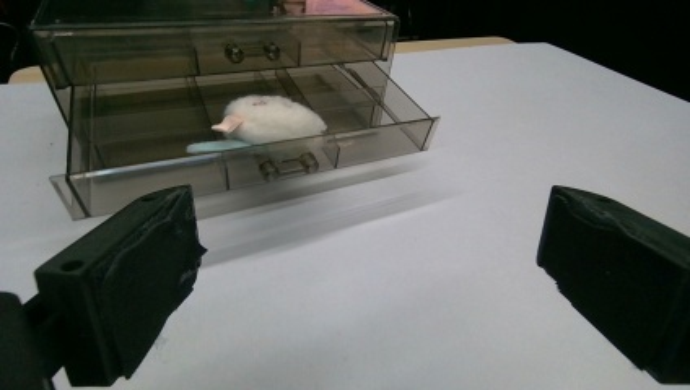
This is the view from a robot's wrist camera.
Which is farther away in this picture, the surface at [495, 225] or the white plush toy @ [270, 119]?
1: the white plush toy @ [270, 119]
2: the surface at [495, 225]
2
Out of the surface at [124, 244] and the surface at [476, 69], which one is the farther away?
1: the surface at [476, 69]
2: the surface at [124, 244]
1
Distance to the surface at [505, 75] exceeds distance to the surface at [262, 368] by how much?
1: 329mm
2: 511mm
1
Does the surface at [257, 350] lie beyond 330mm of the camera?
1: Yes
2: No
2
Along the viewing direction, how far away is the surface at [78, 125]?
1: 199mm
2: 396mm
1
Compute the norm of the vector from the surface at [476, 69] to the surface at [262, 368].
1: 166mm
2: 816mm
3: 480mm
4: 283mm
3
